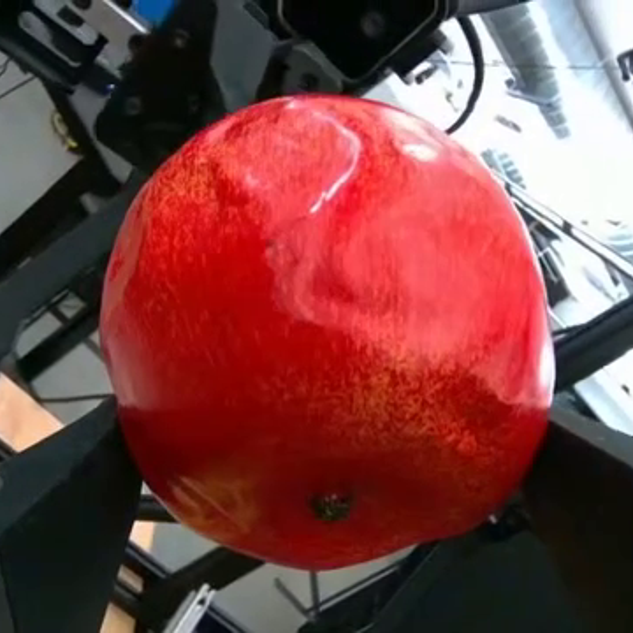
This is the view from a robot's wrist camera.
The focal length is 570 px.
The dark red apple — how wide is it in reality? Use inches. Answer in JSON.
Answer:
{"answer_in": 2.6}
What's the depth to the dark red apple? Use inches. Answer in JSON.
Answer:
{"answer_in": 2.9}
